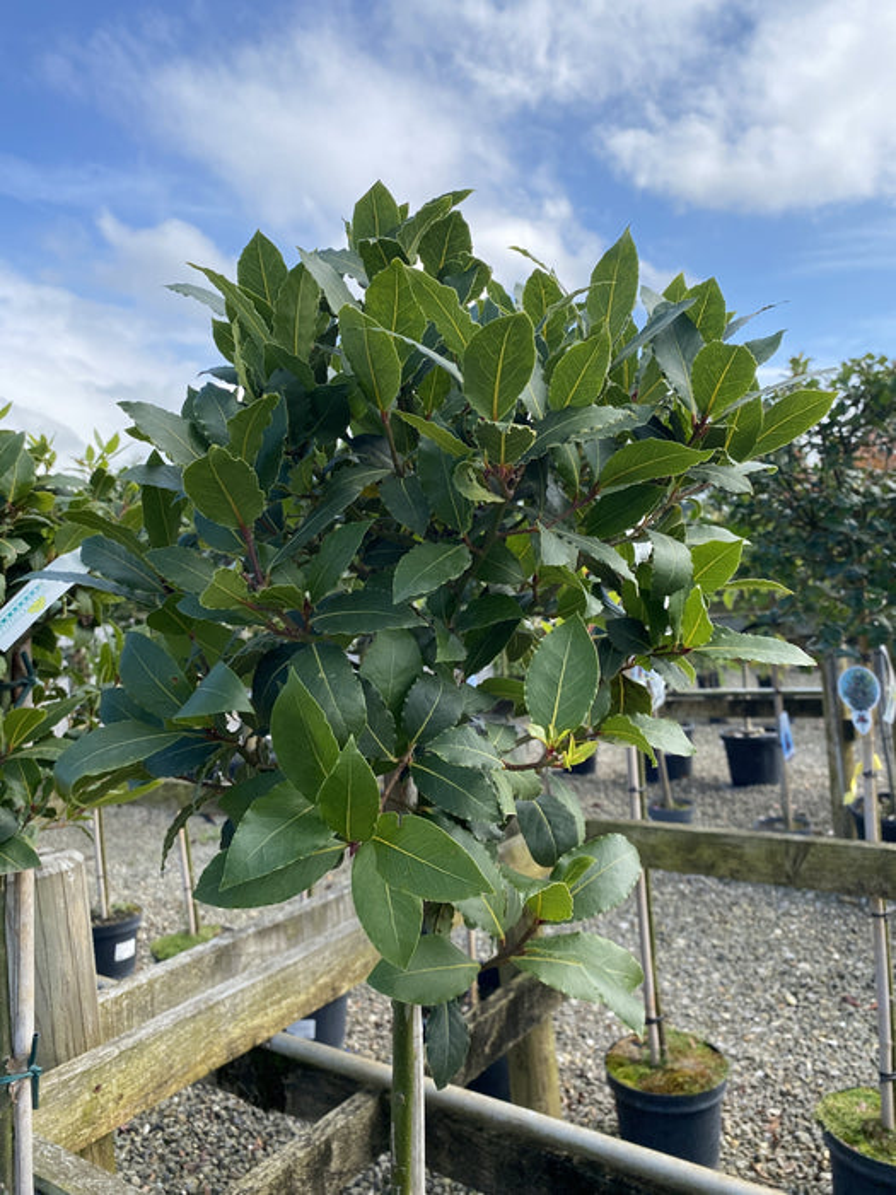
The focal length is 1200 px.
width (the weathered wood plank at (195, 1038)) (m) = 0.1
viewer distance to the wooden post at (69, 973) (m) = 1.5
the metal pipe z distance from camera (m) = 1.5
